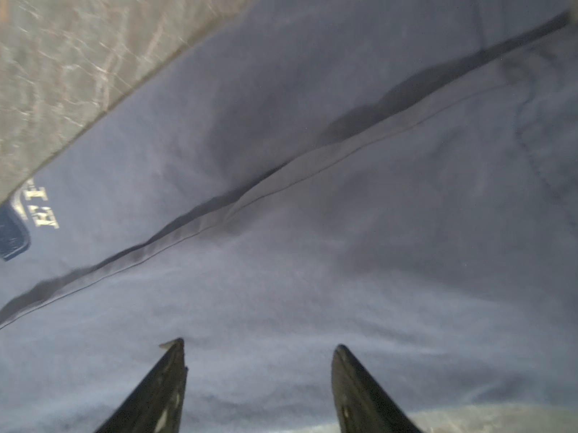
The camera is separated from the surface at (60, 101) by 140 mm.
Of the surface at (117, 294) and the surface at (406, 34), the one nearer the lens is the surface at (406, 34).
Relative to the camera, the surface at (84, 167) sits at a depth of 146 mm.
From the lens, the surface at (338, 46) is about 109 mm away.
